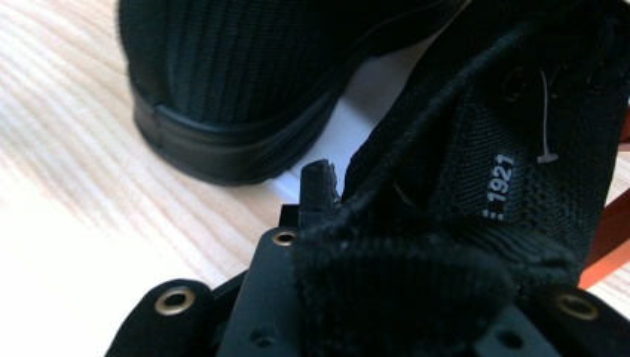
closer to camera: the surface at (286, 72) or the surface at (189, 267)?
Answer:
the surface at (286, 72)
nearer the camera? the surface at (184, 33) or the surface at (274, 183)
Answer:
the surface at (184, 33)
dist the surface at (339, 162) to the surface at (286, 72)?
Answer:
around 6.6 centimetres
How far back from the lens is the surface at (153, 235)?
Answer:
around 15.5 centimetres
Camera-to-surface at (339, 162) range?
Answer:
around 17.1 centimetres
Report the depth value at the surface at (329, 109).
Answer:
around 16.8 centimetres
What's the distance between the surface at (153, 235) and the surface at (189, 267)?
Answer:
around 2.4 centimetres
